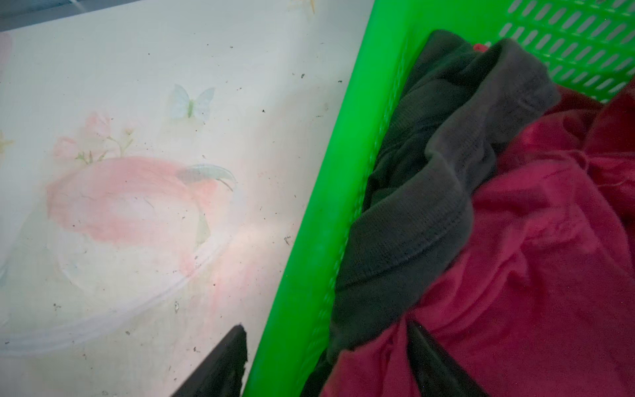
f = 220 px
Q1. For someone being photographed and looking back at this camera, is the basket at (578, 35) on their left or right?
A1. left

Q2. To move the pink cloth at (528, 310) away from the middle of the image, do I slide it left or right?
A2. right

